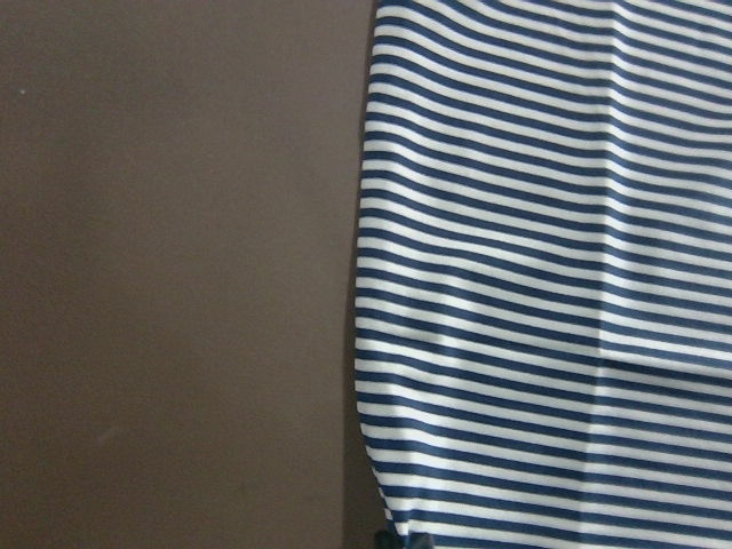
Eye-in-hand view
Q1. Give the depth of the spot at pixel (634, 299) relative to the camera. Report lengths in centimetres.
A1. 18.4

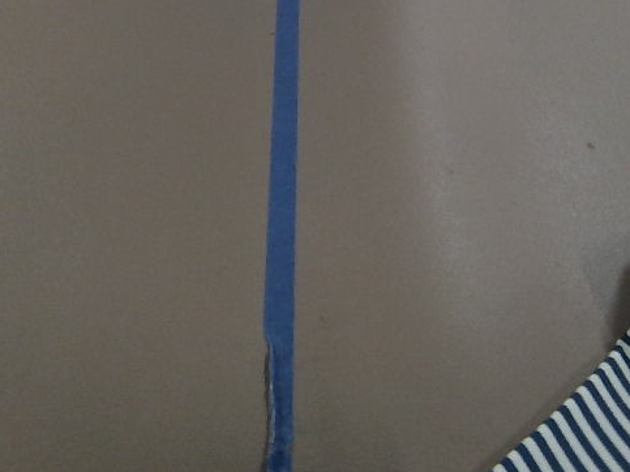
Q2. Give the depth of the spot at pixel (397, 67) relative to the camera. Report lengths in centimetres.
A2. 25.3

